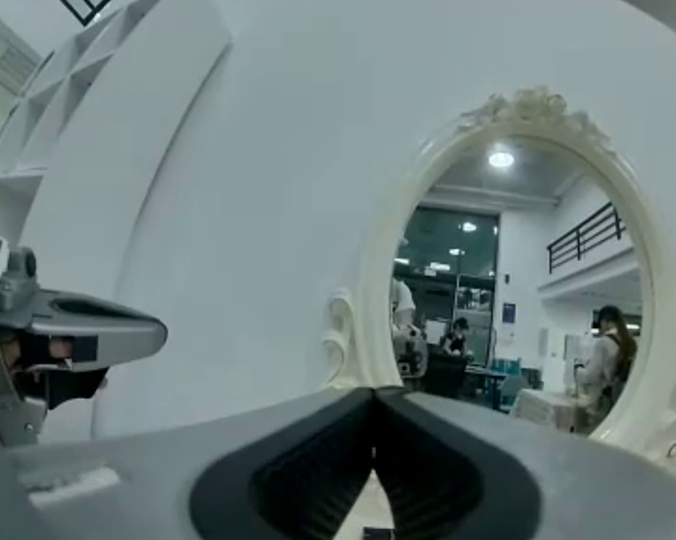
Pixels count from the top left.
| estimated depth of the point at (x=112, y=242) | 58.5cm. |
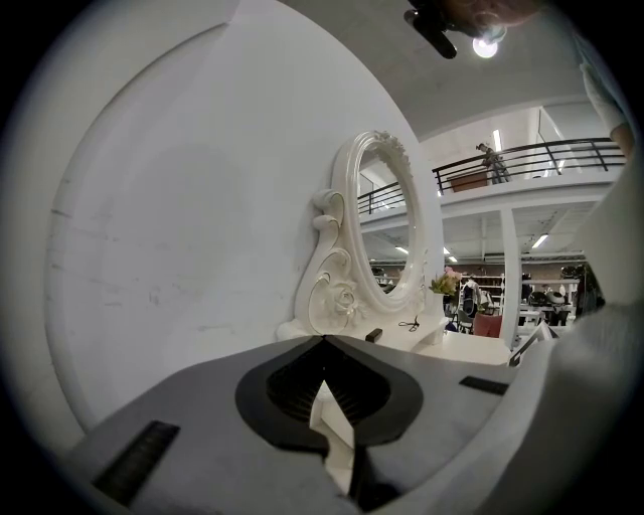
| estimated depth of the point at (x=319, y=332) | 28.2cm. |
